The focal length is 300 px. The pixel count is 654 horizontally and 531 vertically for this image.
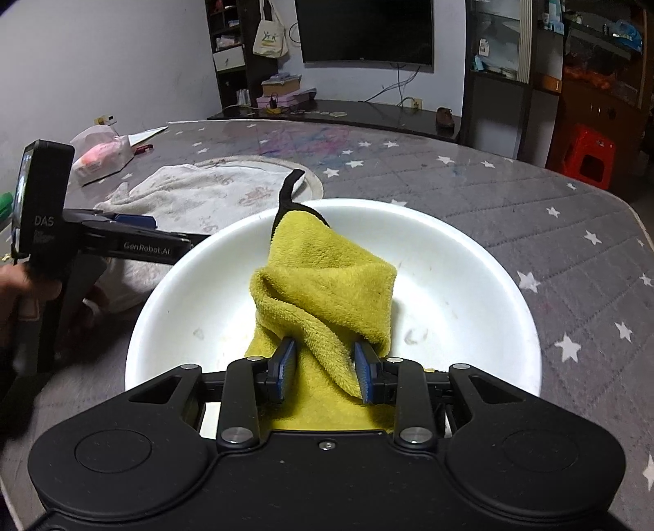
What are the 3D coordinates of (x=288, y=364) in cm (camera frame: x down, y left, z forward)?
(3.5, 1.5, 11.1)

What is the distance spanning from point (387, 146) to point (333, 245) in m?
0.326

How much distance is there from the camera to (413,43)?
64.56 inches

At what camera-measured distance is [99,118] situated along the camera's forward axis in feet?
4.875

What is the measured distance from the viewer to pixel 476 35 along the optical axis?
3.870 ft

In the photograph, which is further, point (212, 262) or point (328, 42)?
point (328, 42)

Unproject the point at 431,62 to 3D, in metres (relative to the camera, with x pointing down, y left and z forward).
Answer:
(-1.466, -0.733, 1.691)

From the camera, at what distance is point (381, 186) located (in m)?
0.337

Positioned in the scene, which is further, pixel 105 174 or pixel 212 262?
pixel 105 174

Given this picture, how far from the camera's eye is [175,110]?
2.024 meters

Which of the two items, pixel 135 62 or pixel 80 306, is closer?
pixel 80 306

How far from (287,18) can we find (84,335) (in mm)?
2718

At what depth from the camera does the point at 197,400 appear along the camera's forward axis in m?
0.076

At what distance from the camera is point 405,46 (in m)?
1.687

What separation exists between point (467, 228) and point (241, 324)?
22.1 cm

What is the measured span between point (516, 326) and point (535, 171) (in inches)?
14.36

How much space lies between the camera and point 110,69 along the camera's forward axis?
1370 mm

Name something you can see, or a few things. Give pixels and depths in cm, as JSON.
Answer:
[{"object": "pink tissue pack", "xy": [100, 157], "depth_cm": 46.2}, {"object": "white bowl", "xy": [470, 286], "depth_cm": 18.1}, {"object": "yellow cloth", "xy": [327, 269], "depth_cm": 16.0}]
